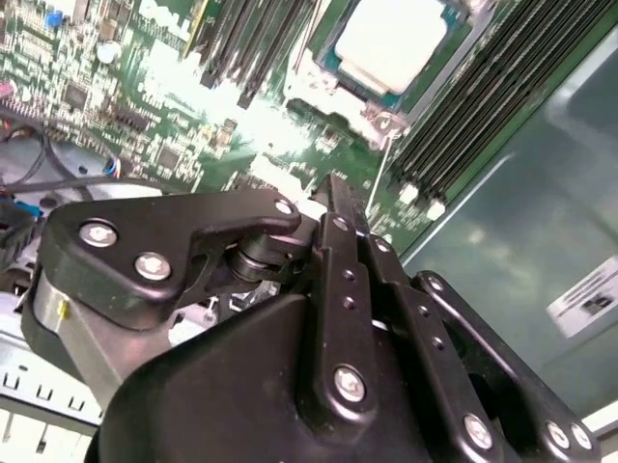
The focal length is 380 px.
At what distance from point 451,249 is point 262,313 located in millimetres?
172

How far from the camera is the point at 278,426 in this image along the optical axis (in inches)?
2.32

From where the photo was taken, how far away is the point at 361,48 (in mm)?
189

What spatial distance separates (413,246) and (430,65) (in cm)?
11.5

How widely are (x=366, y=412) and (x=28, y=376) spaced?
239 mm

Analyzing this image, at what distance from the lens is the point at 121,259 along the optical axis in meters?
0.069

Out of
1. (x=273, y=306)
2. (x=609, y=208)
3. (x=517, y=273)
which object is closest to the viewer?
(x=273, y=306)

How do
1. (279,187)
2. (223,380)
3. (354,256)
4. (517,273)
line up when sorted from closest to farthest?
(223,380)
(354,256)
(517,273)
(279,187)

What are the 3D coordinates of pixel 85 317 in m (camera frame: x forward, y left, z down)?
(0.068, 0.040, 0.016)

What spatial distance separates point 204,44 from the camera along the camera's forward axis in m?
0.187

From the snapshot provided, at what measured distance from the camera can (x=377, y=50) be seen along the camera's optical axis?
0.189 meters

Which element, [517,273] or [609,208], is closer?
[609,208]

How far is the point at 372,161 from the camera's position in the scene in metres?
0.229

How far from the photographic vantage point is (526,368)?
0.325 feet

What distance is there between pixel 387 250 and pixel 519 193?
10.7cm

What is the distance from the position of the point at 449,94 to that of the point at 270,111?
9.8 cm

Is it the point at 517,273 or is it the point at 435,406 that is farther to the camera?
the point at 517,273

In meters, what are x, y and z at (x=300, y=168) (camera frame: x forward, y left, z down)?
(0.234, 0.004, -0.037)

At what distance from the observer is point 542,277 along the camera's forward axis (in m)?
0.159

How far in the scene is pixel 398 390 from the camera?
0.078m

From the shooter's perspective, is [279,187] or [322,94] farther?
[279,187]

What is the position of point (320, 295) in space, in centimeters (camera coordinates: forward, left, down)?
(8.5, -0.3, 1.5)

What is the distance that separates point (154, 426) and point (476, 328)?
0.290 feet
